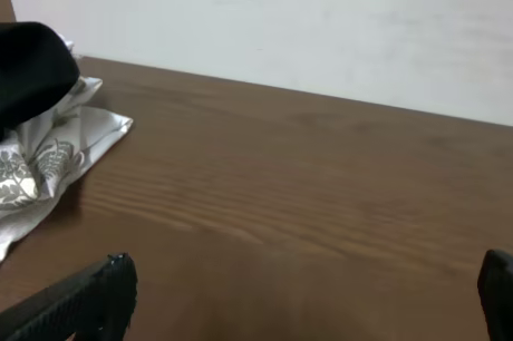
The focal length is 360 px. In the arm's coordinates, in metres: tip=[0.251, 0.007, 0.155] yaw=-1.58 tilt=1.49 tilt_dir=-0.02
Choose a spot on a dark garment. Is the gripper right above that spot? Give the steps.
Dark garment: pixel (10, 69)
Where the gripper would land: below the picture
Gap right in the picture ≈ -0.224 m
Gap up in the picture ≈ 0.205 m
Picture right, in the arm's axes = (cos(yaw), sin(yaw)) = (cos(-1.58), sin(-1.58)) = (-0.009, -1.000)
Picture up, in the arm's axes = (-sin(yaw), cos(yaw)) = (1.000, -0.009)
Move = gap right × picture right + gap up × picture up = -0.224 × (-0.009, -1.000) + 0.205 × (1.000, -0.009) = (0.207, 0.222) m
New position = tip + move = (0.251, 0.007) + (0.207, 0.222) = (0.458, 0.229) m
Length of the move = √(0.207² + 0.222²) = 0.304 m
Lined up (within 0.02 m)? 0.304 ≥ 0.02, so no
